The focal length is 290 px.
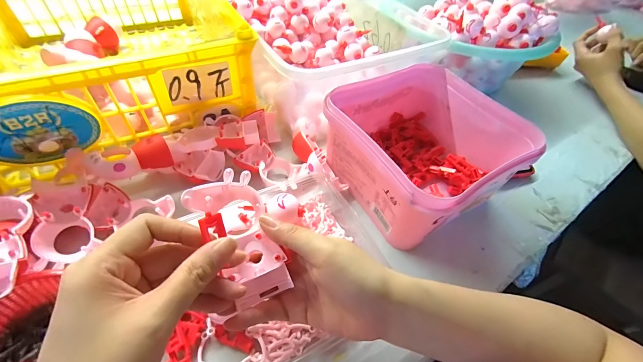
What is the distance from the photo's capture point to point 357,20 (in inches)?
22.49

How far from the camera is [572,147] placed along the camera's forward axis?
18.46 inches

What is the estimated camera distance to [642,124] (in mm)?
453

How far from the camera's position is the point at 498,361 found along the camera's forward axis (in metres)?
0.241

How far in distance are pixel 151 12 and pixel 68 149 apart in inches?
17.77

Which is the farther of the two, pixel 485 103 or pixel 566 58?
pixel 566 58

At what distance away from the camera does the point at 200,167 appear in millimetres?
372

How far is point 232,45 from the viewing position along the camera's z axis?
0.350 m

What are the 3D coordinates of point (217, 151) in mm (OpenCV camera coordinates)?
(-140, -40, 387)

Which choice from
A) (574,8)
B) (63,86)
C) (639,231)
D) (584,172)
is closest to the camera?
(63,86)

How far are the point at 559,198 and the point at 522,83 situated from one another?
0.314 meters

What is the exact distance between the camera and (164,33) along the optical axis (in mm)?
622

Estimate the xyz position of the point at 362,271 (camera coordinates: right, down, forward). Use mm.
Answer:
(28, 62, 198)

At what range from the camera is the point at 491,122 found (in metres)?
0.364

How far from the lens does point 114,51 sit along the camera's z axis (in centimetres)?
55.3

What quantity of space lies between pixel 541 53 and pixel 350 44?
0.323m

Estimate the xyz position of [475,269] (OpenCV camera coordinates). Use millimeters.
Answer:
(174, 100, 326)

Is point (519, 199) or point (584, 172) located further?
point (584, 172)

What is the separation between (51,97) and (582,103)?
83.8cm

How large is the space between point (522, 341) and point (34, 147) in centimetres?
51.3

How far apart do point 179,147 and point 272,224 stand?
0.215 m

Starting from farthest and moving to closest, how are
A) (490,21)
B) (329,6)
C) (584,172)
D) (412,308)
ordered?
(329,6) > (490,21) > (584,172) > (412,308)

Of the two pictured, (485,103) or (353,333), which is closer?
(353,333)
